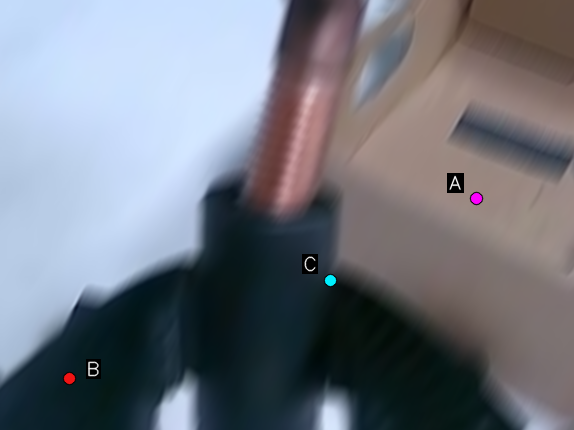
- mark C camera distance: 12.8 centimetres
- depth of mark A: 33.8 centimetres
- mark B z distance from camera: 10.8 centimetres
